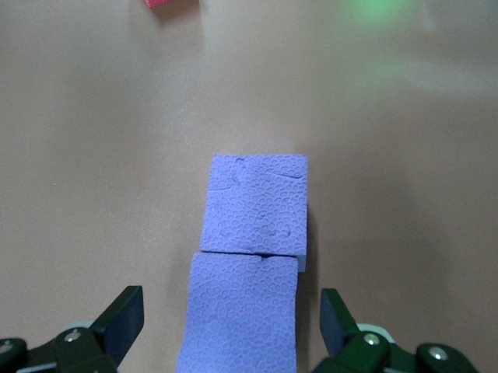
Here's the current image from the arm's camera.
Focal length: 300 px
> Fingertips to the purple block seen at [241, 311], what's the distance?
0.014 m.
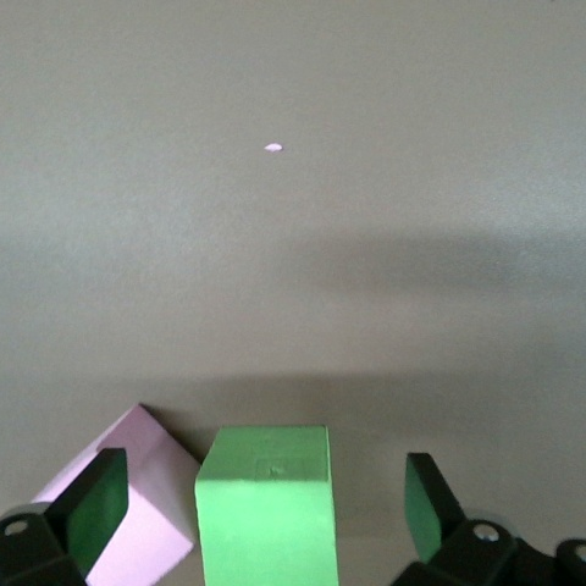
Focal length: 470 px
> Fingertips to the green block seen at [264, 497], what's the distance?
0.047 m.
